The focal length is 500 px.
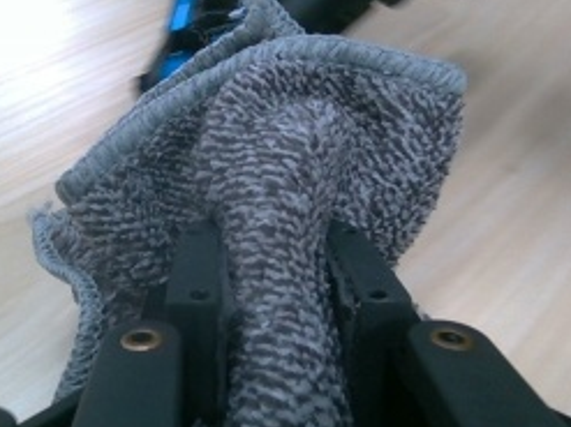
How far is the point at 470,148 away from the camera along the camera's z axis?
0.238m

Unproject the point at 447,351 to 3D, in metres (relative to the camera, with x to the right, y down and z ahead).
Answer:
(0.019, 0.017, 0.063)

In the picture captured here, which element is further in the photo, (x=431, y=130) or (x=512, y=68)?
(x=512, y=68)

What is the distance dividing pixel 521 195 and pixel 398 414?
0.604 feet

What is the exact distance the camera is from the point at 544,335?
0.191 meters

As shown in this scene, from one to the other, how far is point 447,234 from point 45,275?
0.499 ft

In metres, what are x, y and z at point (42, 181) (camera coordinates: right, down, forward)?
(-0.092, -0.012, 0.180)

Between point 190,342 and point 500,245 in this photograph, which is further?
point 500,245

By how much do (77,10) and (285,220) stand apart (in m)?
0.215

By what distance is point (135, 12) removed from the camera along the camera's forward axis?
24.6cm

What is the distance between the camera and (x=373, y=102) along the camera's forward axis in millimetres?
105

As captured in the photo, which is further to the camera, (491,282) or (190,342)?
(491,282)

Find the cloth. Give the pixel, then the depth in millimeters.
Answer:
(308, 160), 87 millimeters

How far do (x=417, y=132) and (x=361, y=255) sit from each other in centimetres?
3.6

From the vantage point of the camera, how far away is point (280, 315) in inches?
2.72

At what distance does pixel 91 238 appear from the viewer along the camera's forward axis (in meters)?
0.105

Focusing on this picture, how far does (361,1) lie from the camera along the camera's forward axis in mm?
173

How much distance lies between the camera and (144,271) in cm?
10.2
